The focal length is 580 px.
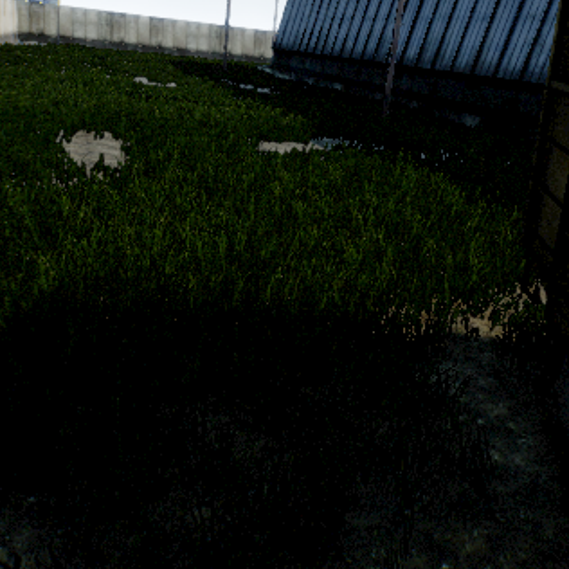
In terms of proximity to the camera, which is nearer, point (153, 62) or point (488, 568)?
point (488, 568)

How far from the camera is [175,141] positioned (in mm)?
12310

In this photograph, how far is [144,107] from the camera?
1656 cm

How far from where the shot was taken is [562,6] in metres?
4.15

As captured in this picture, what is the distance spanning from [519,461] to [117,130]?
11794mm

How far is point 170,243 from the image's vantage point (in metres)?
5.72

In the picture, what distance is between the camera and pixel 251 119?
1627cm

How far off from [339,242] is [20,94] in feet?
44.3

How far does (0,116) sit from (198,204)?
7.02 metres

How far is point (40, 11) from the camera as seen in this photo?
52.8 m

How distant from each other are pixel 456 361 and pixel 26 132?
10.7m

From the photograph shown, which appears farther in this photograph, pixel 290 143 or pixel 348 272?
pixel 290 143

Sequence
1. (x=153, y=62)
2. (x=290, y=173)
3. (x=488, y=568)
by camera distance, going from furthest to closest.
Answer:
(x=153, y=62) > (x=290, y=173) > (x=488, y=568)

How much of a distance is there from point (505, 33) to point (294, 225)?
18.1 meters

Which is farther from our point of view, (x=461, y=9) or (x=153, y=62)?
(x=153, y=62)

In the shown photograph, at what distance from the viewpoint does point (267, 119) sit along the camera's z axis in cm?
1743

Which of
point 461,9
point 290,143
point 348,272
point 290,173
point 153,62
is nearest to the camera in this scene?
point 348,272

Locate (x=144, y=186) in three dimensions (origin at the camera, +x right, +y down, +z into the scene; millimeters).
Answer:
(-1848, -1350, 7633)

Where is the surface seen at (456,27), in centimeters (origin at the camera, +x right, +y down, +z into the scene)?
(749, -1127, 2363)

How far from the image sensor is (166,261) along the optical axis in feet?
18.5

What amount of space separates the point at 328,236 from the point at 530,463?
3520 millimetres

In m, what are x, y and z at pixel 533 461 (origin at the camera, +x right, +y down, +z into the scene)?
(1.69, 1.17, 4.00)

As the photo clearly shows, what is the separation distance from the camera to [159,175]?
345 inches
